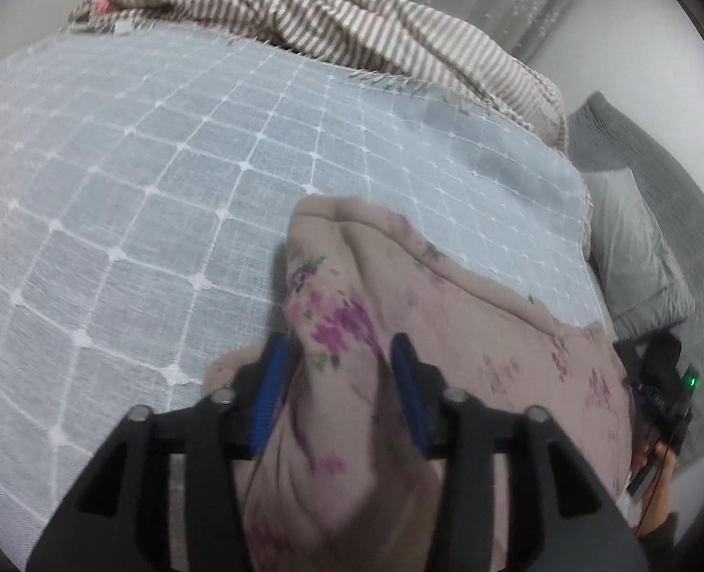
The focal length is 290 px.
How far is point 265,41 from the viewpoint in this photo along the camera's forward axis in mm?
478

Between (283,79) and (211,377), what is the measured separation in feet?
1.61

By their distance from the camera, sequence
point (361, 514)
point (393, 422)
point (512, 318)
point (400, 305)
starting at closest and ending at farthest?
point (361, 514) → point (393, 422) → point (400, 305) → point (512, 318)

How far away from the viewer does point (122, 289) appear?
0.15m

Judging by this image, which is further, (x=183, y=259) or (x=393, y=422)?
(x=183, y=259)

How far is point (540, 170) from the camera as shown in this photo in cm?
60.2

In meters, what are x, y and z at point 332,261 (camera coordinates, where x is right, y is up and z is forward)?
(-0.011, 0.014, 0.164)

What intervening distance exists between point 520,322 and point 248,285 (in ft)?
0.71

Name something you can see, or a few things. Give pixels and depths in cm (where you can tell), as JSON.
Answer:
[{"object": "striped blanket", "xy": [326, 14]}, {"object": "beige floral padded garment", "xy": [443, 349], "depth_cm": 16.2}, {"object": "grey checked bedspread", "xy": [137, 185], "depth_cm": 19.0}]

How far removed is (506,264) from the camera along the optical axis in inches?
16.89

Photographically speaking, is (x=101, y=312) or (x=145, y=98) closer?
(x=101, y=312)

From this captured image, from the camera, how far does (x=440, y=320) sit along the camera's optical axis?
17.3 cm

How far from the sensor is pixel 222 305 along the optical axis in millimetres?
185

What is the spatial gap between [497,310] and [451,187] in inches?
12.90

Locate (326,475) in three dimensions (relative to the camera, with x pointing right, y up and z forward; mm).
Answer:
(-8, -70, 91)

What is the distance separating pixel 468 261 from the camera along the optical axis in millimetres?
367

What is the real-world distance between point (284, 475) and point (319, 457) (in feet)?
0.06

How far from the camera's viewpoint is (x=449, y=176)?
49.1 cm
